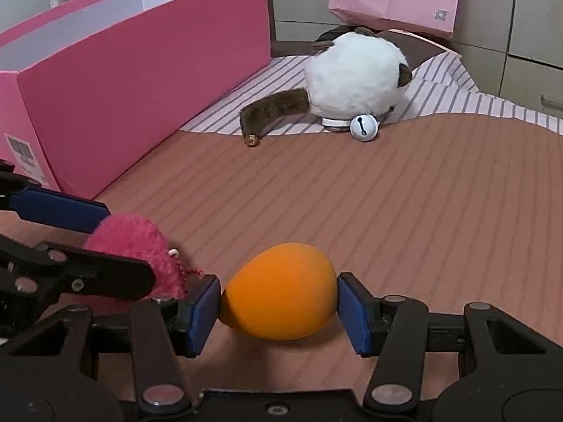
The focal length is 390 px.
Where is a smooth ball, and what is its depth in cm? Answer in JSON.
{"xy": [278, 290], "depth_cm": 12.9}
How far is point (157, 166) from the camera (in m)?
0.282
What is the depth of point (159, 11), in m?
0.255
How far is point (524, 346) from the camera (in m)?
0.068
